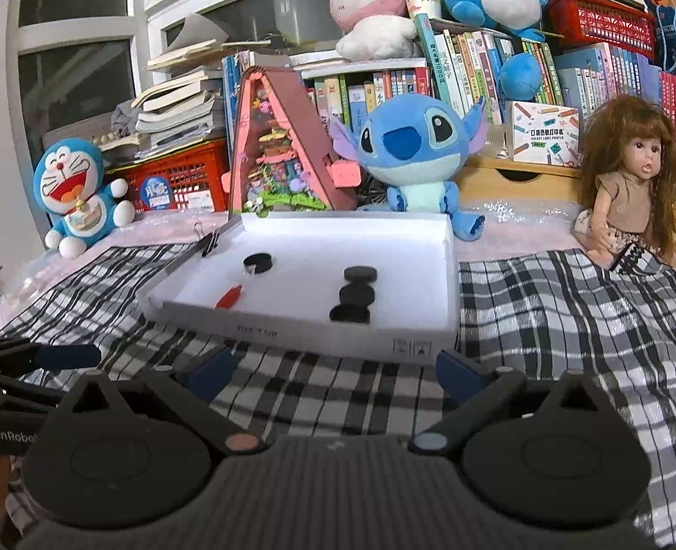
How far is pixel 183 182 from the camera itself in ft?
1.878

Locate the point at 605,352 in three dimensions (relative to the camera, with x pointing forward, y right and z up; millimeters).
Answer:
(200, 227, -67)

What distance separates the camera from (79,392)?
61 millimetres

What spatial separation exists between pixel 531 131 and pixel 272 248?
0.424m

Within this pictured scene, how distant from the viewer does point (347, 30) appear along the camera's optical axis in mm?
501

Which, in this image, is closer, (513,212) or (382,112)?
(382,112)

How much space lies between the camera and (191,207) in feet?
1.955

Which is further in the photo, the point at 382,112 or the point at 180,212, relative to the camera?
the point at 180,212

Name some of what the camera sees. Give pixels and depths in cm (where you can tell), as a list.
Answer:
- separate black ring-shaped cap [258,262]
- Doraemon plush [78,190]: 48.2 cm
- shallow white box [306,331]: 23.5 cm
- binder clip [209,242]: 40.1 cm

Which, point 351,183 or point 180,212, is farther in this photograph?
point 180,212

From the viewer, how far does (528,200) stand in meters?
0.431

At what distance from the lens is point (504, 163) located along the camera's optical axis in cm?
42.7

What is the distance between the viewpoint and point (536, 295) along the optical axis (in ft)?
0.826

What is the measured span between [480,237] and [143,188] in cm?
66.9

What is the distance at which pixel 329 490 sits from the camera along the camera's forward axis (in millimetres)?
44

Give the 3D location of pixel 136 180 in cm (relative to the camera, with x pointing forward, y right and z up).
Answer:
(59.9, -45.0, 20.9)

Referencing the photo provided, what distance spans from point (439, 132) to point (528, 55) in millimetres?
236

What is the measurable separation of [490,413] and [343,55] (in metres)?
0.577
